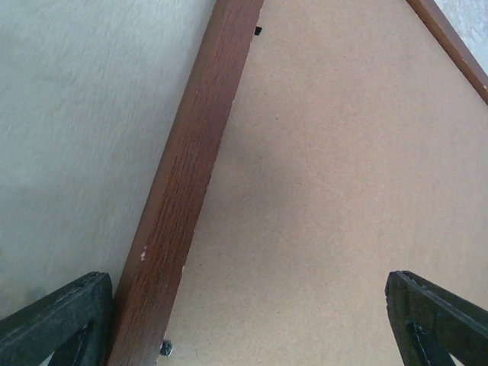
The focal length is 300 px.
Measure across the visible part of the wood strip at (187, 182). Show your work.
Real size ≈ 1.9 cm
Opposite edges: (156, 174), (206, 188)
Apparent size = √((206 − 156)² + (188 − 174)²) = 52 px
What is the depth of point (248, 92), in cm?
13.5
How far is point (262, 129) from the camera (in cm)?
13.8
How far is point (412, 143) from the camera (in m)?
0.21
